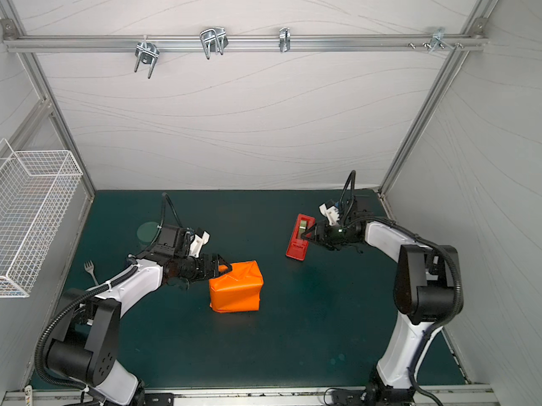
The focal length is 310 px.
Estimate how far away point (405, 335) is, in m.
0.586
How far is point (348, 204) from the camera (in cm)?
86.0
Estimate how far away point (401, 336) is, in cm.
61.2
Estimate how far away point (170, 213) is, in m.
0.867
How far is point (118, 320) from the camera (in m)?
0.486
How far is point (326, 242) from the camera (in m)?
0.900
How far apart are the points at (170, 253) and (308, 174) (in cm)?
72.8
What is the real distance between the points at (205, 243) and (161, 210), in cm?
17.3
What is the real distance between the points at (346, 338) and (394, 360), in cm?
24.0
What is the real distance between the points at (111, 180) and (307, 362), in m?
0.959
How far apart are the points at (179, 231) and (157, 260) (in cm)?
11.6
